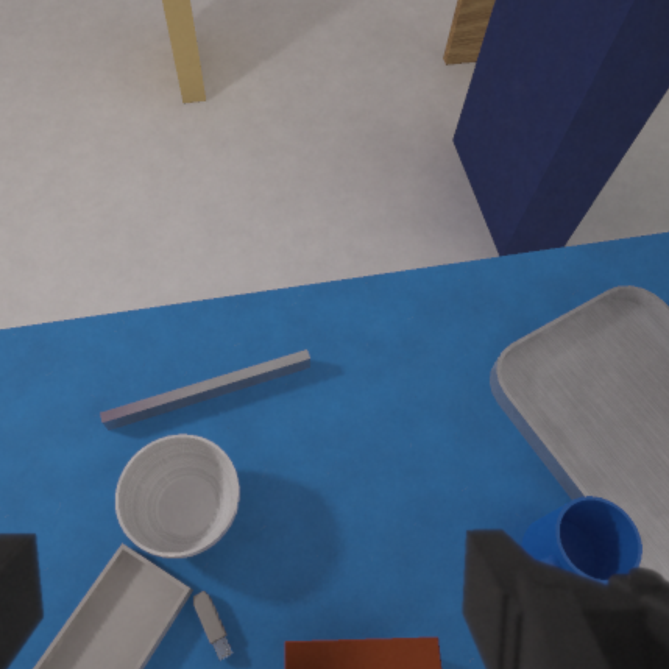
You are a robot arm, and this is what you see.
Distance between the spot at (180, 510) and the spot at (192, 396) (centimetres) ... 11 cm
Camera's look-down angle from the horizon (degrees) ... 61°
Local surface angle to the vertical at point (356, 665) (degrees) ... 90°
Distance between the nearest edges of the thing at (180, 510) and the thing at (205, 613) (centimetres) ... 3 cm
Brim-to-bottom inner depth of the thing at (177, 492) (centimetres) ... 5 cm
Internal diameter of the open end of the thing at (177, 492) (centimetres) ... 10 cm
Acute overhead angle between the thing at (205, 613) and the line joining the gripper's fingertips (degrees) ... 62°
